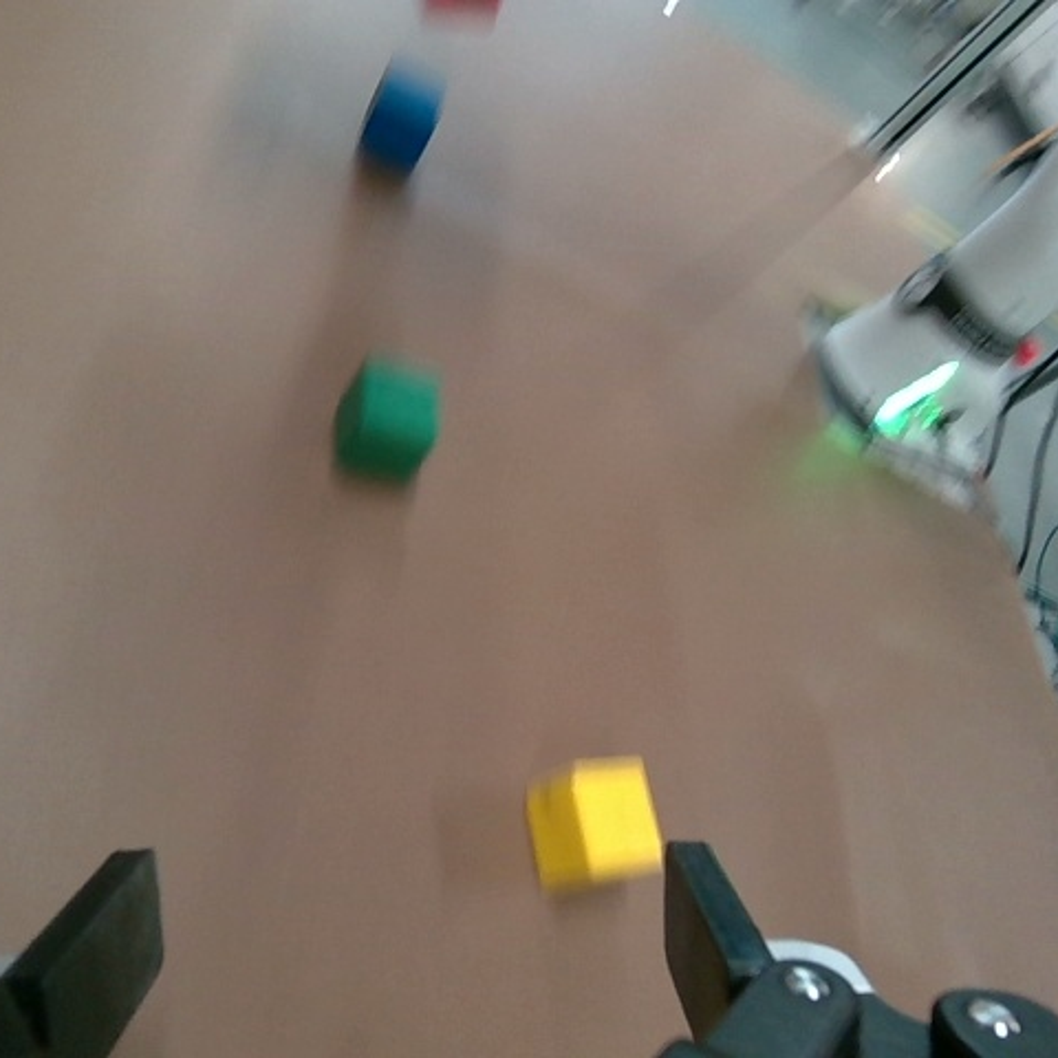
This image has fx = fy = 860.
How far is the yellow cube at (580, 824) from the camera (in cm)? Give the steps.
Real span ≈ 6.7 cm
Edge pixels: (533, 834), (654, 809)
Apparent span = √((654 - 533)² + (834 - 809)²) = 124 px
Depth = focal length × real span / apparent span = 860 × 6.7 / 124 = 46.5 cm
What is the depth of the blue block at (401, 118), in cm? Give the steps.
Real span ≈ 7.7 cm
Edge pixels: (384, 166), (419, 73)
Apparent span = √((419 - 384)² + (166 - 73)²) = 99 px
Depth = focal length × real span / apparent span = 860 × 7.7 / 99 = 66.9 cm
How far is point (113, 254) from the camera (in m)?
0.528
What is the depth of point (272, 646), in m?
0.453
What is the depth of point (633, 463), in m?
0.682
